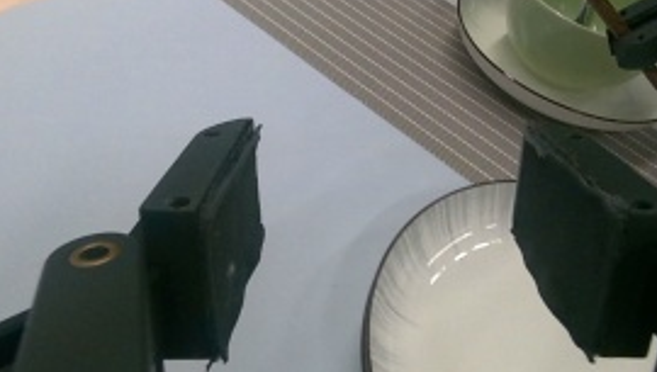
### What distance separates pixel (514, 307) from the camera?
[1] 12.0 cm [2] 25.7 cm
2

### What distance is pixel (371, 331) from the camera at?
[1] 12.0 cm [2] 21.1 cm [3] 3.9 cm [4] 6.8 cm
2

### Could you estimate how far pixel (208, 198) is from the camera?
[1] 4.3 cm [2] 7.8 cm
2

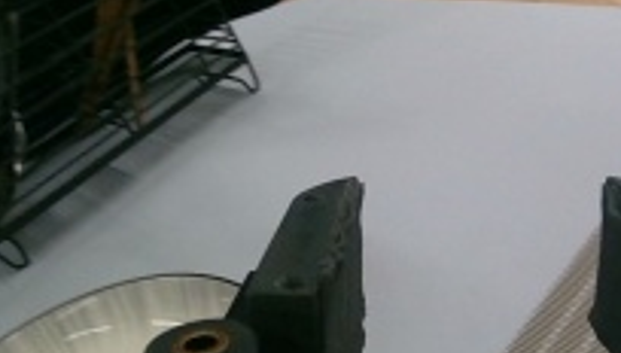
### What distance separates pixel (455, 62) from the camera?
[1] 75.4 cm [2] 42.6 cm
2

### What distance is pixel (579, 314) from the camera at?
[1] 23.4 cm [2] 13.7 cm [3] 40.1 cm
1

### Could you estimate how far pixel (68, 150) is from the camera?
[1] 49.1 cm [2] 83.6 cm
1

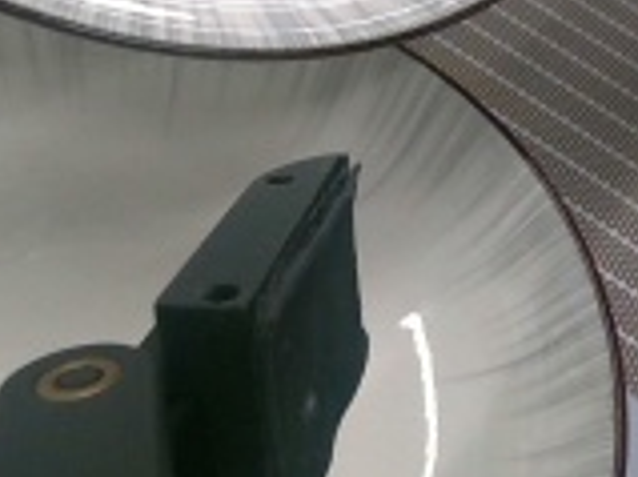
### What distance separates pixel (118, 446) from the camera?
[1] 22.6 cm [2] 3.9 cm [3] 7.0 cm [4] 12.5 cm
3

### What distance is pixel (491, 238) from the camera at?
[1] 17.9 cm [2] 34.4 cm
1

### Could you estimate how far pixel (38, 66) is from the camera?
[1] 9.9 cm [2] 20.3 cm
2

